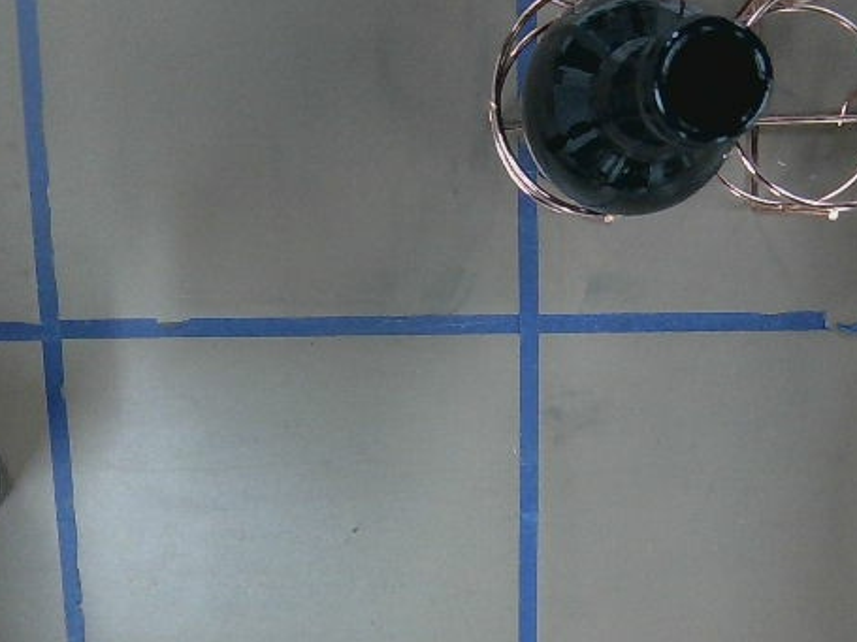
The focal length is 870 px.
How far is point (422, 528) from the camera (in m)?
0.464
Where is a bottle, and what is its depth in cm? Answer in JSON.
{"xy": [646, 85], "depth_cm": 18.8}
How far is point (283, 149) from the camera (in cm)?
43.2
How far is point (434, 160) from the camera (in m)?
0.434
